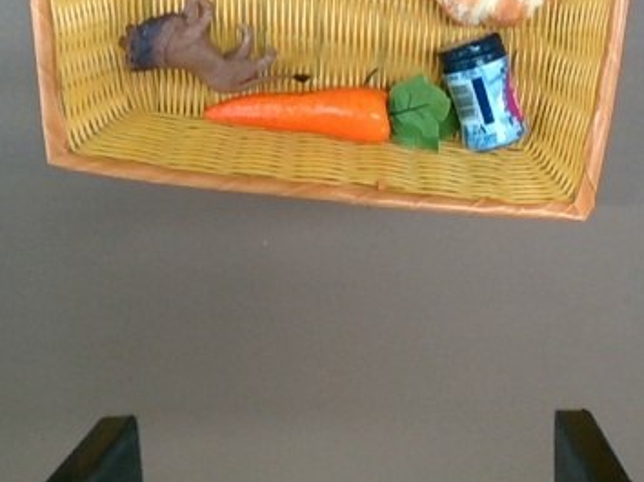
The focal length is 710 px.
[request] To make the small can seen at (475, 68) bump the carrot seen at (346, 113) by a sideways shove, should the shove go rightward or leftward, as the camera sees it?
[reply] leftward
[request] If the small can seen at (475, 68) got shoved away from the carrot seen at (346, 113), would it move to the right from the camera's view?
[reply] yes
